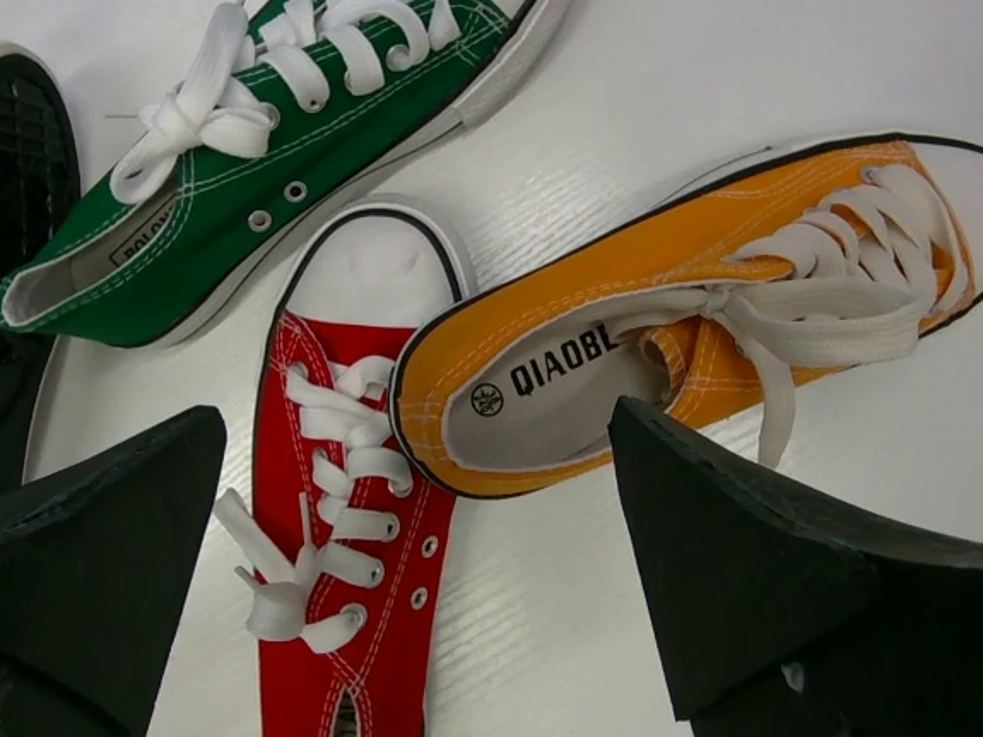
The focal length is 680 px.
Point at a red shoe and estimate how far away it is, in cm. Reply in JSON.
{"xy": [342, 541], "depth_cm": 22.1}
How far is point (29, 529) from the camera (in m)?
0.08
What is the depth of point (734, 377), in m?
0.19
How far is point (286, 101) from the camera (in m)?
0.22
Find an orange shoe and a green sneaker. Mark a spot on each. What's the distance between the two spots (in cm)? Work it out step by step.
Orange shoe: pixel (806, 265), depth ≈ 19.3 cm
Green sneaker: pixel (411, 26), depth ≈ 22.3 cm
Offset across the image ≈ 14.1 cm
Depth offset = 22.3 - 19.3 = 3.0 cm
Distance = sqrt(offset across the image^2 + depth offset^2) = sqrt(14.1^2 + 3.0^2) = 14.4 cm
